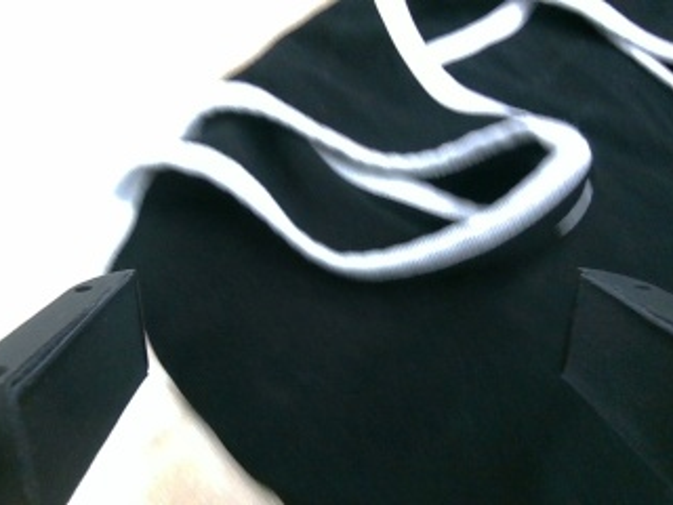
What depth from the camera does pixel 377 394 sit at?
0.365ft

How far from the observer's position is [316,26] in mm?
183

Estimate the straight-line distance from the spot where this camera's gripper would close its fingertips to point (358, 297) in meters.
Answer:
0.014

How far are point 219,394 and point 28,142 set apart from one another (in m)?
0.117

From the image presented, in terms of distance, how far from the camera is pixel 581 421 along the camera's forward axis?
112 mm

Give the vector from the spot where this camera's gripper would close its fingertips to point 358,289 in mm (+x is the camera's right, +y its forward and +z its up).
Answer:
(1, 15, -3)

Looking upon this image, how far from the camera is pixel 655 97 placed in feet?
0.648

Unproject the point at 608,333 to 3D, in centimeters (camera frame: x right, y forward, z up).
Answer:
(4.6, 7.8, -1.4)

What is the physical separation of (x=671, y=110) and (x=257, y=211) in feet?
0.591

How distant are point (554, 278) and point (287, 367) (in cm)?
8.5

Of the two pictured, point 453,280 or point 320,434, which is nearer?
point 320,434

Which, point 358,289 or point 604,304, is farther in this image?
point 358,289

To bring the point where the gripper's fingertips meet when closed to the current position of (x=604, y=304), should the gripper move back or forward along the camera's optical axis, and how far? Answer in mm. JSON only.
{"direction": "back", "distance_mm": 35}

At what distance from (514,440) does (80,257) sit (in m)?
0.129

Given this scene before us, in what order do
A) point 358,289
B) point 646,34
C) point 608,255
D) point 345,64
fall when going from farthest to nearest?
point 646,34 → point 345,64 → point 608,255 → point 358,289

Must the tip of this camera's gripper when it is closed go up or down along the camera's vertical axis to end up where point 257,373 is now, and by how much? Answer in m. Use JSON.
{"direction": "down", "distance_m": 0.022}

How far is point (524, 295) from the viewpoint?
133 millimetres

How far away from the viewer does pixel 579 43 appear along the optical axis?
212 millimetres

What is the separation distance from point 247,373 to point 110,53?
0.483ft

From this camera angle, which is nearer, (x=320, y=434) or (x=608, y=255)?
(x=320, y=434)

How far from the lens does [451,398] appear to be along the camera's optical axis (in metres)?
0.113

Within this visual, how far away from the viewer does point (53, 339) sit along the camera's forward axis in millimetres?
62

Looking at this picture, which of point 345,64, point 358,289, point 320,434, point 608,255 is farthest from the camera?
point 345,64

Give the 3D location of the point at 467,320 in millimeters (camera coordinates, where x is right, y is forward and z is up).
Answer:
(36, 126, -19)

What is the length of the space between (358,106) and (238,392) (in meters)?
0.113

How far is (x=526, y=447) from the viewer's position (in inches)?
4.28

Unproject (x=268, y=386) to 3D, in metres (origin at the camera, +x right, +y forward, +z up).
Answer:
(-0.017, 0.110, -0.032)
